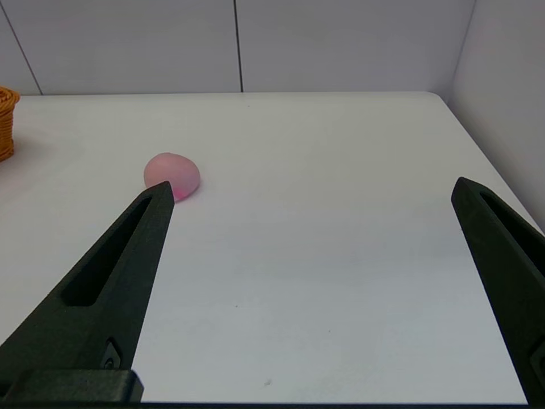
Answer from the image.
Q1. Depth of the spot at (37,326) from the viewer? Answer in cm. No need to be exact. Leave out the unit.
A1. 7

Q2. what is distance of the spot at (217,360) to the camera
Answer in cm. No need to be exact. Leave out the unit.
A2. 28

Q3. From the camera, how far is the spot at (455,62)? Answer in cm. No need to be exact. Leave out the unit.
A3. 64

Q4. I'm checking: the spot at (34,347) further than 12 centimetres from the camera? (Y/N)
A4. N

